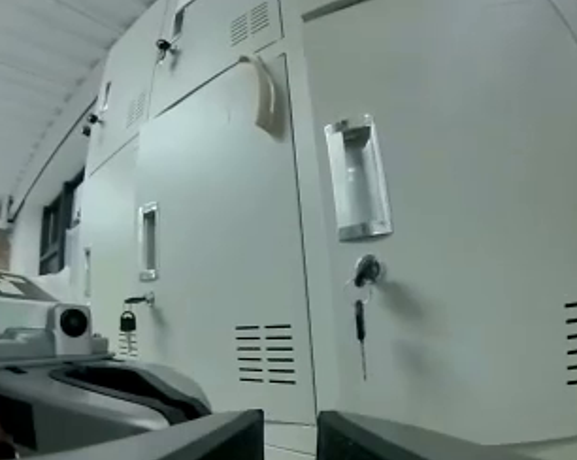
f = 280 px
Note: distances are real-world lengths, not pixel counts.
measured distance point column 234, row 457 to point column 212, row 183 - 29.5cm
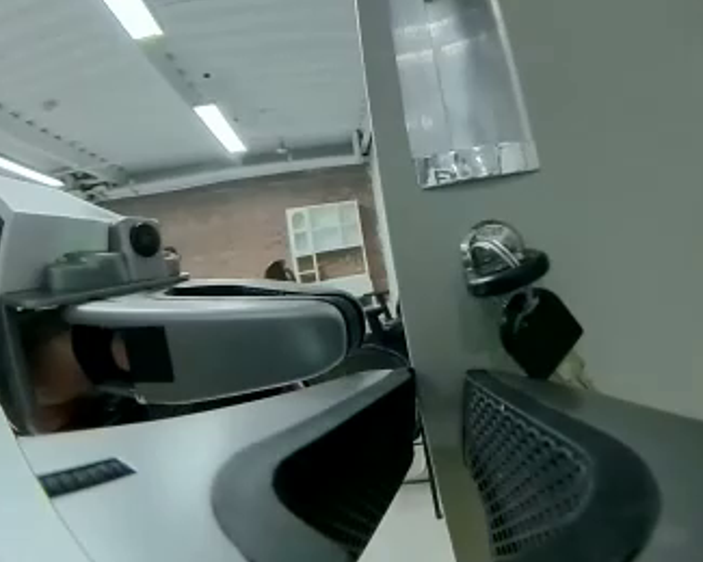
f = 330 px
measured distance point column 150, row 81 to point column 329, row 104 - 192.6cm
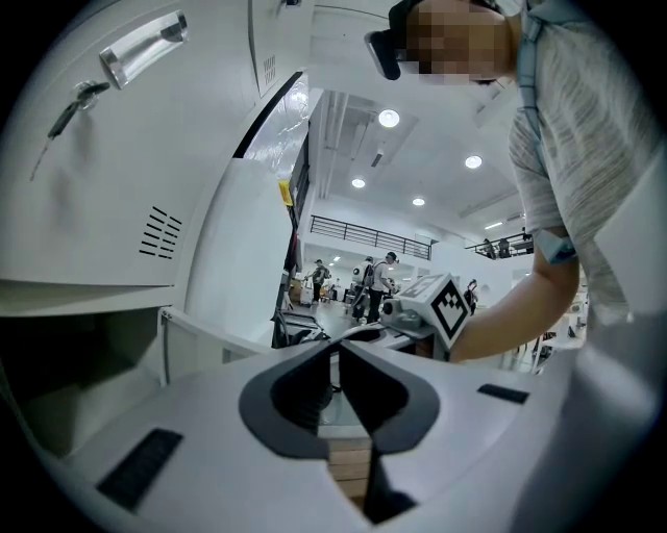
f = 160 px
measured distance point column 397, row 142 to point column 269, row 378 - 521.4cm
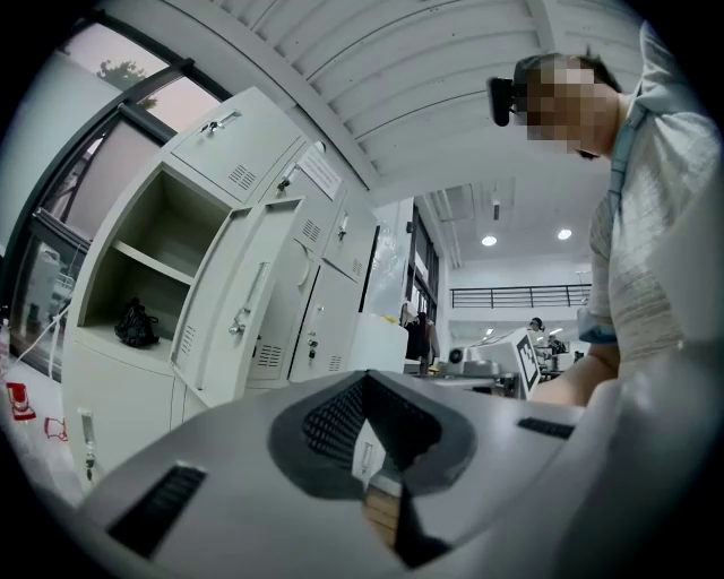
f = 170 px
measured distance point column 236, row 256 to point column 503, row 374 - 43.9cm
